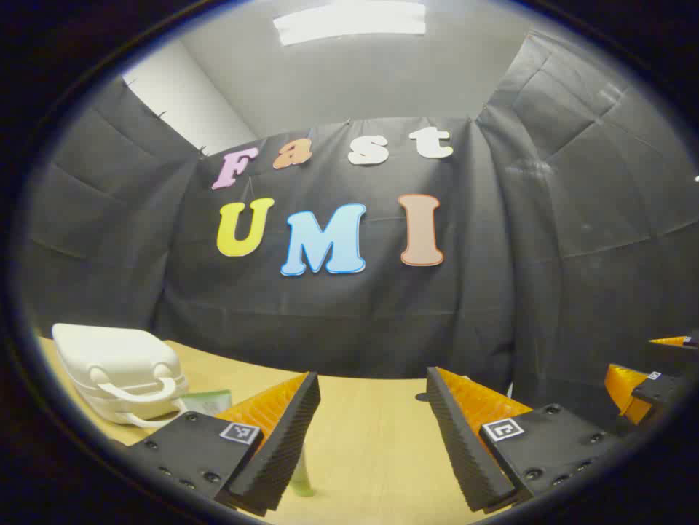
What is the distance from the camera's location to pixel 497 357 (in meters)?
0.428

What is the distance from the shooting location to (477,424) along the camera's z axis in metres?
0.060

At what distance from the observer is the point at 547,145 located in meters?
0.385

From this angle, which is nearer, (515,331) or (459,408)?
(459,408)

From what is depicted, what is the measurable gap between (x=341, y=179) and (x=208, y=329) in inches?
24.03

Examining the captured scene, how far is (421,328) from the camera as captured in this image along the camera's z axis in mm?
489

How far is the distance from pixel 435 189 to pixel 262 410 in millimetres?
583

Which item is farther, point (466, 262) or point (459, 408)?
point (466, 262)

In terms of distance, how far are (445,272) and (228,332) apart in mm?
599

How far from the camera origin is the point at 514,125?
0.444 meters

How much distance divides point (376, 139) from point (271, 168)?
0.976 ft

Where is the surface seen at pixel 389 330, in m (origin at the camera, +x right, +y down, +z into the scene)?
(0.089, 0.178, 0.503)

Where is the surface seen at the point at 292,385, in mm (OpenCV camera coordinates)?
(-36, 81, 115)

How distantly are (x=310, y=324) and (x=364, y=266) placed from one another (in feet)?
0.666

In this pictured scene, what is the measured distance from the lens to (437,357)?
0.477 m

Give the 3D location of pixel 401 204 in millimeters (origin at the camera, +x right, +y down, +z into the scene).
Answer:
(121, -156, 517)

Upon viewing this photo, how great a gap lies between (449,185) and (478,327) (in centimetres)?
40.7

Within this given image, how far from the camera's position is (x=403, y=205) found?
0.513 m

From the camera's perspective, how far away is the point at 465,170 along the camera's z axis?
50.5 centimetres

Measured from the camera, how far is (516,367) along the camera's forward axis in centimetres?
38.9
